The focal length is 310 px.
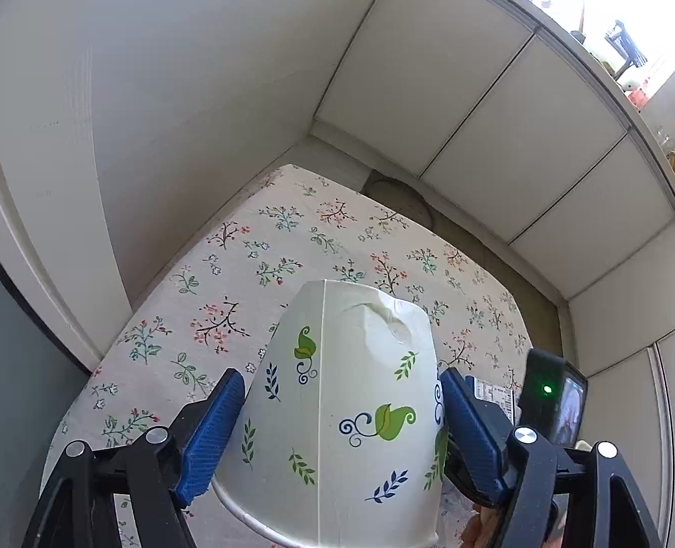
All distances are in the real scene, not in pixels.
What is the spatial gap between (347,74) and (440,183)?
17.94 inches

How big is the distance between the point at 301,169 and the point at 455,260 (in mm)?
276

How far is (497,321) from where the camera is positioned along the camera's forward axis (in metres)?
0.437

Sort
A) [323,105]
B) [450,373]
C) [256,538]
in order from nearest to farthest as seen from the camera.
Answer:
[450,373]
[256,538]
[323,105]

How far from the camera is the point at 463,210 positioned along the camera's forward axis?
0.998 meters

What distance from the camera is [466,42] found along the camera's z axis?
1.977 ft

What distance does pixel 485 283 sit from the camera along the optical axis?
18.70 inches

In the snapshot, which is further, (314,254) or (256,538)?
(314,254)

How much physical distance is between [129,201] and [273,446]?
39.3cm

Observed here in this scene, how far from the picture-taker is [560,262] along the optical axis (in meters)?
0.943

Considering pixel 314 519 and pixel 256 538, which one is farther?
pixel 256 538

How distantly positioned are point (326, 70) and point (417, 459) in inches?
35.46

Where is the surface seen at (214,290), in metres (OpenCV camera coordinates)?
(-0.121, 0.015, 0.289)

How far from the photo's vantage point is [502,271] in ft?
3.394

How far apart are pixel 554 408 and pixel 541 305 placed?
113.9 centimetres

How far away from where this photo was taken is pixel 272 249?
0.345 meters

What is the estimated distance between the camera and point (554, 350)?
94.2 centimetres

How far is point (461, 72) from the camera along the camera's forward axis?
2.203 ft

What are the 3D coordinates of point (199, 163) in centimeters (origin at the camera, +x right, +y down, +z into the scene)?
(-23.5, -19.1, 47.2)

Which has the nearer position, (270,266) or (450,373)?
(450,373)

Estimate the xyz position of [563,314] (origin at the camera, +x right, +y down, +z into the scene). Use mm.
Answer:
(950, 152, 1051)

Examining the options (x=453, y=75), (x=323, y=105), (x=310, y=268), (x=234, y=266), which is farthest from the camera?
(x=323, y=105)

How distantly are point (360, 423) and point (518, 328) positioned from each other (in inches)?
19.44
